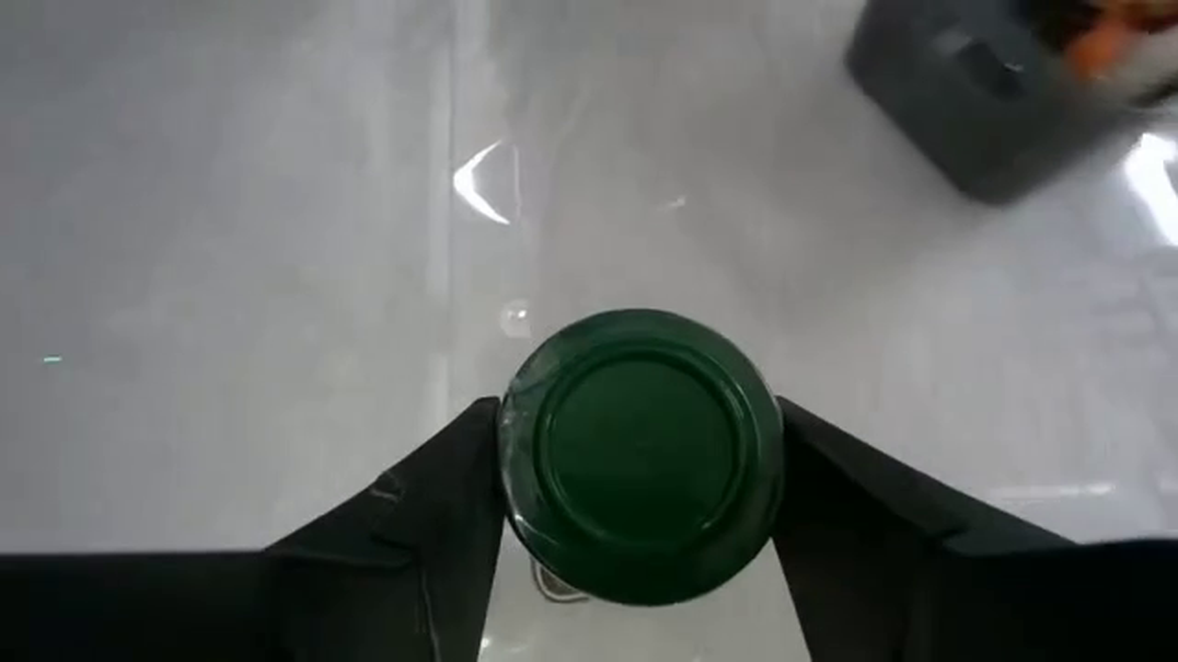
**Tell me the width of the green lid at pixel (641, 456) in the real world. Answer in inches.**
Roughly 1.6 inches

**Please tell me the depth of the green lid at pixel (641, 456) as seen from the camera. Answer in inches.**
Roughly 3.2 inches

